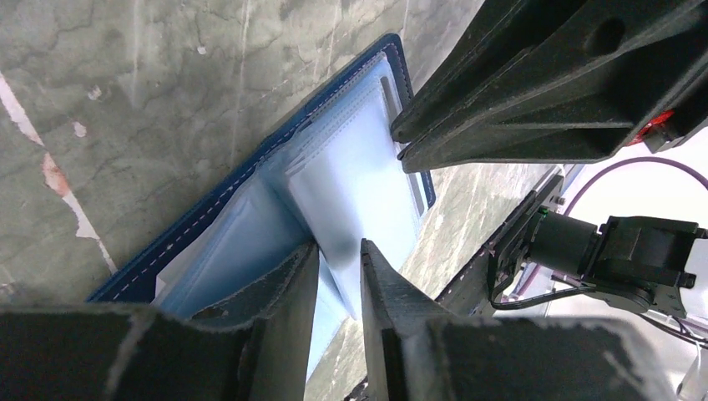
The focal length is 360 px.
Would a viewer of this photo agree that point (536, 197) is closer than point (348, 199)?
No

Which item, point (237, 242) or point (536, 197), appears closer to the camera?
point (237, 242)

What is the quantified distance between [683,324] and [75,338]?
0.828m

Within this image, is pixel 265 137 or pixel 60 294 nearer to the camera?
pixel 60 294

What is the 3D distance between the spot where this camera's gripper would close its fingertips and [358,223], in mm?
14

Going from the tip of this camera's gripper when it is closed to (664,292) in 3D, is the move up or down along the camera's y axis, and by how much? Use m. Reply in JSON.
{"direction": "down", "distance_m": 0.061}

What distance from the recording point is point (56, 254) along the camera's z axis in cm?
8.7

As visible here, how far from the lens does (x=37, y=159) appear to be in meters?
0.079

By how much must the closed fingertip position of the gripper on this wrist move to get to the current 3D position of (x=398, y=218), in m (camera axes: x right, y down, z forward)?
(0.029, -0.010, 0.032)

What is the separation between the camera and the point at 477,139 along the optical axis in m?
0.136

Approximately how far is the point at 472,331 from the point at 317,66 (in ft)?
0.380

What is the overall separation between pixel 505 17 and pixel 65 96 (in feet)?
0.398

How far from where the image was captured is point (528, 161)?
0.479 feet

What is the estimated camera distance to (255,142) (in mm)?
119

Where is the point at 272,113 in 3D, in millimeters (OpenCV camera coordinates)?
(-27, -30, 121)

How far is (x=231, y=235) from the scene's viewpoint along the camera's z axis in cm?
11.6

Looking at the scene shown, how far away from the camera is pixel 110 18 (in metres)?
0.081

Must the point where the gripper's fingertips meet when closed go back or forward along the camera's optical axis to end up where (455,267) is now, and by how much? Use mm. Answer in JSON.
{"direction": "forward", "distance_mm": 145}

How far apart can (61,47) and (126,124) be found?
0.065 ft

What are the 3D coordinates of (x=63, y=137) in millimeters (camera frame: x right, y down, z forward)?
(-66, -15, 81)

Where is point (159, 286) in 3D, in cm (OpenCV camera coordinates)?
(-5.7, 2.5, 10.6)

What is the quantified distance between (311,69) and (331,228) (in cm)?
6.0

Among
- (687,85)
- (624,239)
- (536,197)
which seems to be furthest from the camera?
(536,197)

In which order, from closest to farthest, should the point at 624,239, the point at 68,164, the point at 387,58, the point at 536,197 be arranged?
the point at 68,164 → the point at 387,58 → the point at 624,239 → the point at 536,197

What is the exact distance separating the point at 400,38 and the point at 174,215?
0.386 ft

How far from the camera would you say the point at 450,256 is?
0.279 meters

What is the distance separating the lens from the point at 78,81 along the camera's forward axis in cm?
8.0
